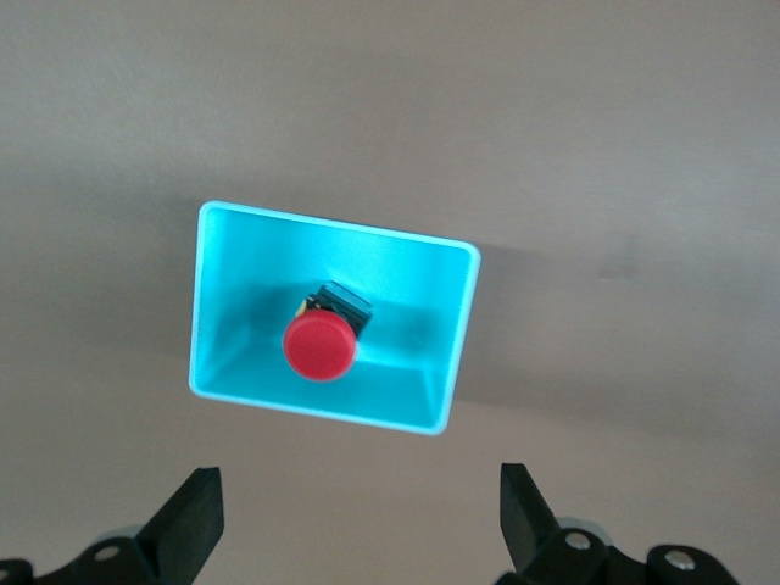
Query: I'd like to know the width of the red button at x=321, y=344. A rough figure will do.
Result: 4 centimeters
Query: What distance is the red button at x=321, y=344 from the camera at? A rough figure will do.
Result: 24 centimeters
